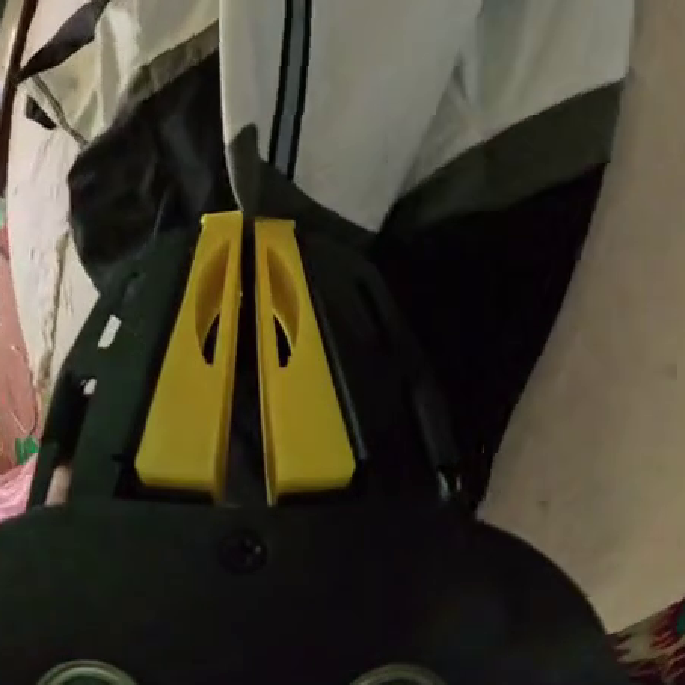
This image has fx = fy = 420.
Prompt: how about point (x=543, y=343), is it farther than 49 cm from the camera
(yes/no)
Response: No

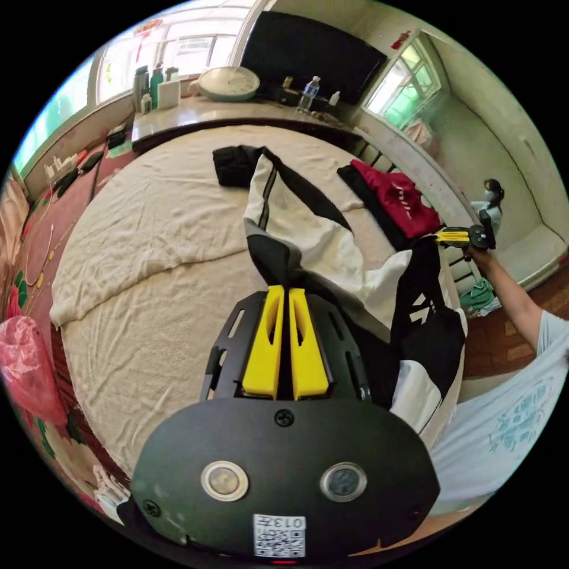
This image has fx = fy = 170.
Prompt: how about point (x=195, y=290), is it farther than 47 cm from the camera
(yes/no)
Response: No

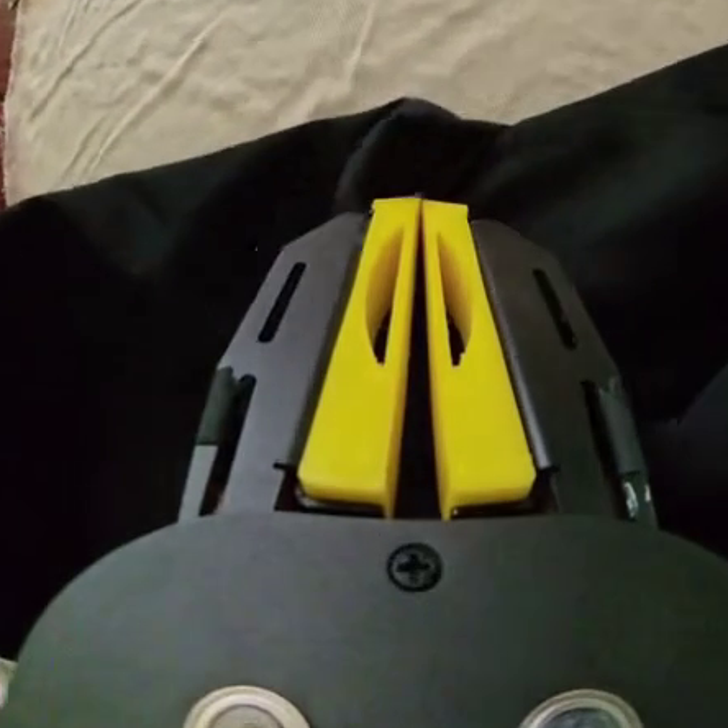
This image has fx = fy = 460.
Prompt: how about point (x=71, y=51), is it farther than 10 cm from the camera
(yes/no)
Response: Yes

